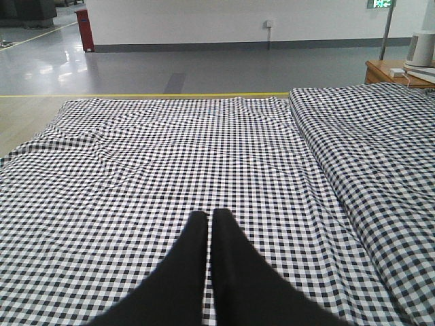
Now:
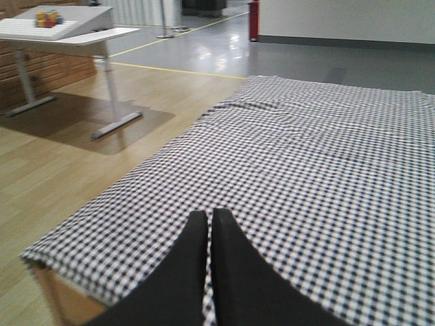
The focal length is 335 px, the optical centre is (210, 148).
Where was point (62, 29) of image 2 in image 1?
out of view
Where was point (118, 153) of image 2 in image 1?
out of view
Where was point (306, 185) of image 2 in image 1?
[117, 252]
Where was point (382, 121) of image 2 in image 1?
[206, 138]
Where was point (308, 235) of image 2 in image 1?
out of view
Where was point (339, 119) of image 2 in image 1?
[163, 143]
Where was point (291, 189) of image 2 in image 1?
[97, 266]
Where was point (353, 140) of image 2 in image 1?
[177, 170]
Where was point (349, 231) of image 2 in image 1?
hidden
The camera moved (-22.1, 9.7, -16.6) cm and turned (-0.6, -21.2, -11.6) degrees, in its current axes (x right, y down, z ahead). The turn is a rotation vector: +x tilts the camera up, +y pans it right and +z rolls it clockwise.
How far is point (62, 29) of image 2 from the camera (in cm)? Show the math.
Same point in image 1: out of view, so can't triangulate
Depth by eye ~ 213.3 cm
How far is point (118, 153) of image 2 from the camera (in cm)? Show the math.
Same point in image 1: out of view, so can't triangulate
Depth by eye ~ 217.9 cm
